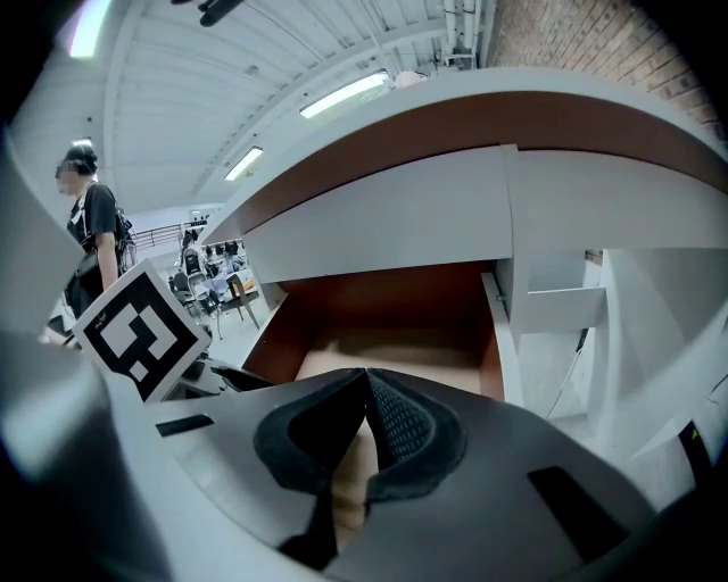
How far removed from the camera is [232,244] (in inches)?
142.29

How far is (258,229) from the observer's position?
19.9 centimetres

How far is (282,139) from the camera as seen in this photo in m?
2.45

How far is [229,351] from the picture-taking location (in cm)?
152.3

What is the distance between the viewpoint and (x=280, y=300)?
0.27 meters

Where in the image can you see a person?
(97, 229)

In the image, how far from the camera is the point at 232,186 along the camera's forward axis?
3312 mm

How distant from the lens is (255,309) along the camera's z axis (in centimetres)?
248.2

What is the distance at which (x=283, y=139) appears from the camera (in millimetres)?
2470
